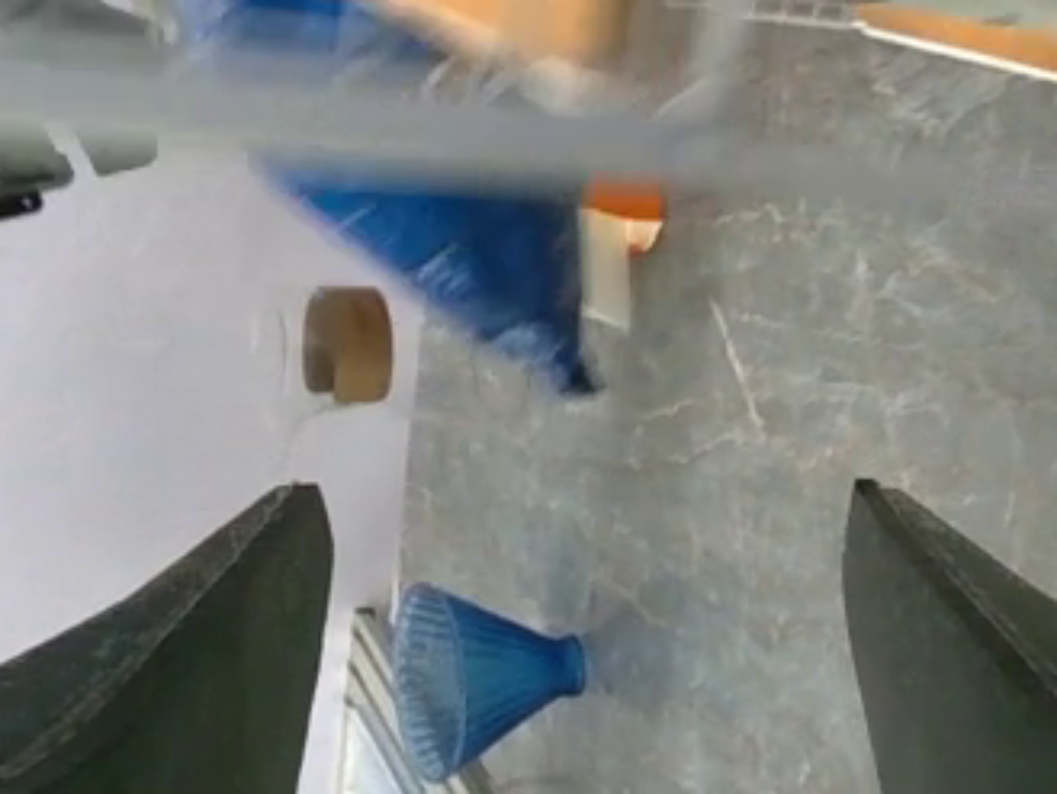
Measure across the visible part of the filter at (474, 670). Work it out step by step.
True span ≈ 8.2 cm
Edge pixels: (419, 585), (512, 727)
Apparent span = sqrt((512 - 419)^2 + (727 - 585)^2) = 170 px
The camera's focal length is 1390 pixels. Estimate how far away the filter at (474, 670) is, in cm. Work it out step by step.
Depth = focal length * true span / apparent span = 1390 * 8.2 / 170 = 67.0 cm
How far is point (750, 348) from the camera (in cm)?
55.9
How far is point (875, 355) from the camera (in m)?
0.49
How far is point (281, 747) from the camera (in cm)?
12.5
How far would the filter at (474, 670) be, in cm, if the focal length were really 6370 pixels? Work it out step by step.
Depth = focal length * true span / apparent span = 6370 * 8.2 / 170 = 307.3 cm
